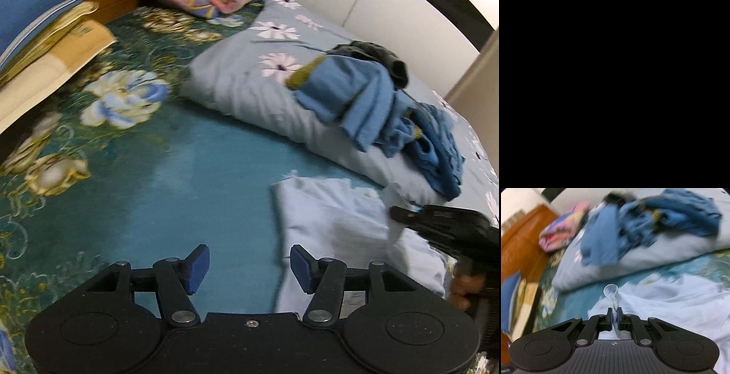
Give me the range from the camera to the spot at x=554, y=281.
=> about 42.4 cm
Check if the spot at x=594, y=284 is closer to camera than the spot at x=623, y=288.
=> nope
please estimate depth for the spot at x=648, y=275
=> about 29.0 cm
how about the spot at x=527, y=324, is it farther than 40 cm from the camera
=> yep
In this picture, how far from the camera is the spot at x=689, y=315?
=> about 17.3 cm
